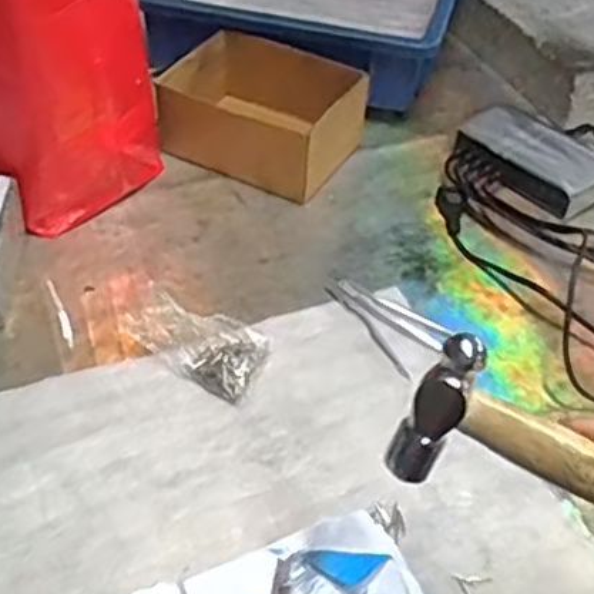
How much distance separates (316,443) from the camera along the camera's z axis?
0.539 metres

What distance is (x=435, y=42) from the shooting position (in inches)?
28.72

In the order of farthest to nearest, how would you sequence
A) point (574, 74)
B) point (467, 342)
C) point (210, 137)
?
point (574, 74) > point (210, 137) > point (467, 342)

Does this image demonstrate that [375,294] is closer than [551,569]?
No

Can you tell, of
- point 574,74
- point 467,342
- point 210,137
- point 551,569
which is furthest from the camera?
point 574,74

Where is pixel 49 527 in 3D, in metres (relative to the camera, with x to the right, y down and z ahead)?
(-0.142, 0.132, 0.488)

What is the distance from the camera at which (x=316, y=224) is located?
694mm

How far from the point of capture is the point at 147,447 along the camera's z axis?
52.8 centimetres

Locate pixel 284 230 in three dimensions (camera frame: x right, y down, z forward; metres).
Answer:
(-0.010, -0.054, 0.689)

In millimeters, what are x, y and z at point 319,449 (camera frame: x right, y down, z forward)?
(14, 95, 536)

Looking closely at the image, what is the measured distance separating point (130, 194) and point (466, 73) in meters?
0.395

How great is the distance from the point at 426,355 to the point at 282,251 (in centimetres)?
14.9

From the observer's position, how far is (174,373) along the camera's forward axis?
1.873 ft

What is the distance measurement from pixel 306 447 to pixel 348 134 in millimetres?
308

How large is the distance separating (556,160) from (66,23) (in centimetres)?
40.4

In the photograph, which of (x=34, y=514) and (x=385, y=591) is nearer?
(x=385, y=591)

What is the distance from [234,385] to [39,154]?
0.227 metres

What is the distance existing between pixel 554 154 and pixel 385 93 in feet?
0.533

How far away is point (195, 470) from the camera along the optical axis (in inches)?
20.38

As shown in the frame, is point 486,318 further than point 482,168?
No

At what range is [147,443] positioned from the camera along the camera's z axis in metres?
0.531

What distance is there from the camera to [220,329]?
57.9 centimetres

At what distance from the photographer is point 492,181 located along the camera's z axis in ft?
2.359
